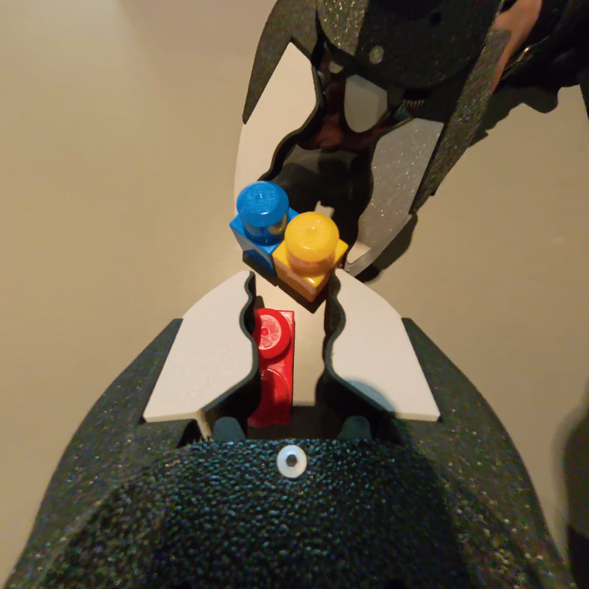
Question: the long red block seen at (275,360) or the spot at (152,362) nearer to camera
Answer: The spot at (152,362)

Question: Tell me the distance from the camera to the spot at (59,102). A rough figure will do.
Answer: ~21 cm

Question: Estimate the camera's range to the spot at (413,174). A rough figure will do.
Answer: ~12 cm

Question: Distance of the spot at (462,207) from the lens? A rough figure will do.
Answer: ~19 cm

